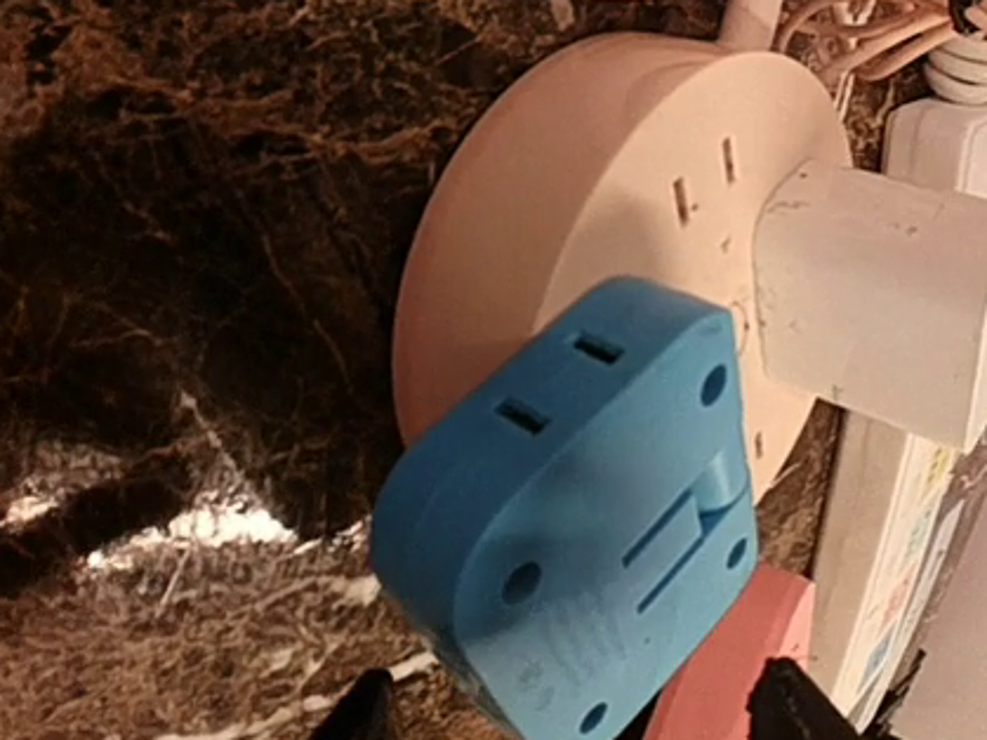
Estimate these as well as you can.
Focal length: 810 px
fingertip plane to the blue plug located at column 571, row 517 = 0.6 cm
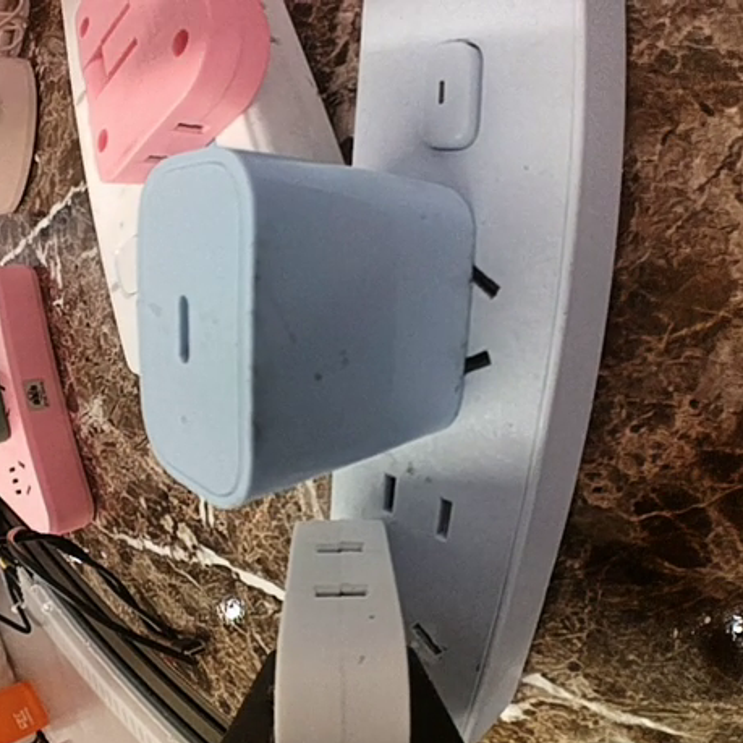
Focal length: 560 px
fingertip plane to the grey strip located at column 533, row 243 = 1.5 cm
